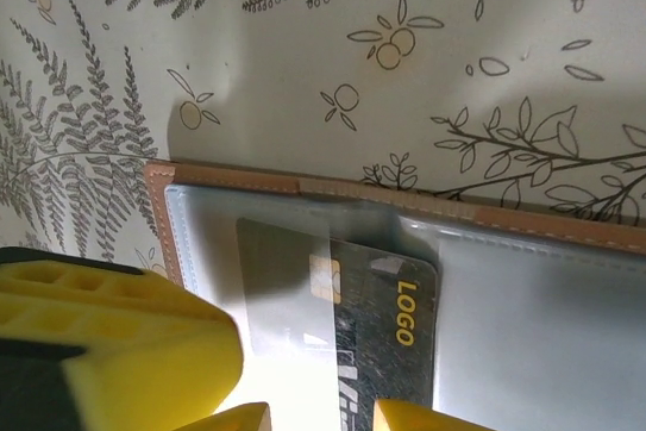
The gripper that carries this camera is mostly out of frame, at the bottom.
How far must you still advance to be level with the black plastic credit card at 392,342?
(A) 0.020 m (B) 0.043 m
(A) 0.020 m

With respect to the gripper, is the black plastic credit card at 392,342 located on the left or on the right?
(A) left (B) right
(B) right

